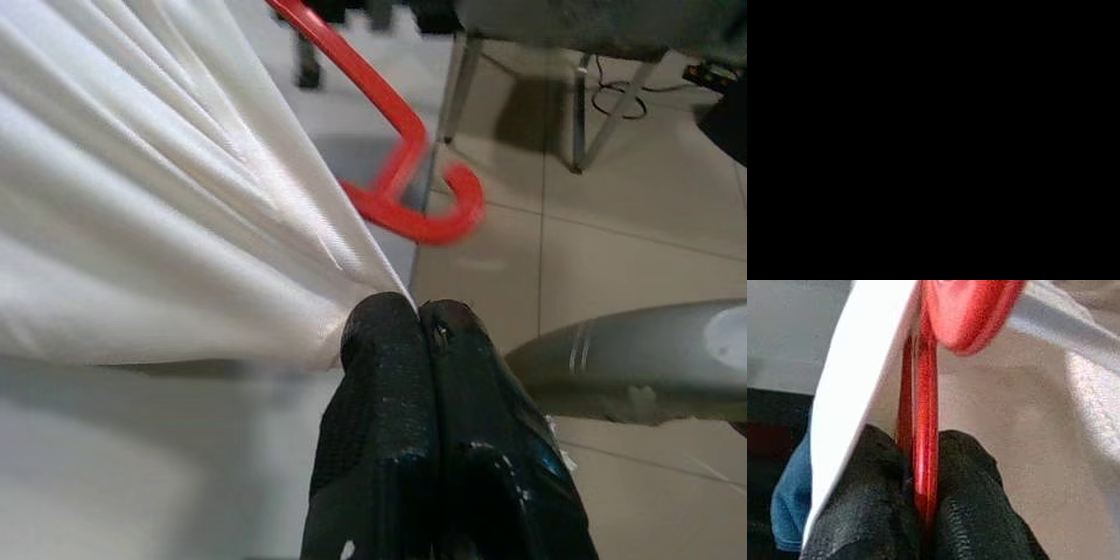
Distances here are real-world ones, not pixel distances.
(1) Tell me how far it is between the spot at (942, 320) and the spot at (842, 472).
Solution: It comes to 27 mm.
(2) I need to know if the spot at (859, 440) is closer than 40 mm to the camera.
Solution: nope
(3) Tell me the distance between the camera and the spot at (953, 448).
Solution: About 79 mm.
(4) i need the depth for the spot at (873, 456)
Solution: I'd say 74 mm.
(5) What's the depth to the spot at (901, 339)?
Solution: About 76 mm.
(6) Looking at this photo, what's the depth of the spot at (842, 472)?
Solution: Maybe 72 mm.
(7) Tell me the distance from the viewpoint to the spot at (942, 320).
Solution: 61 mm, roughly.
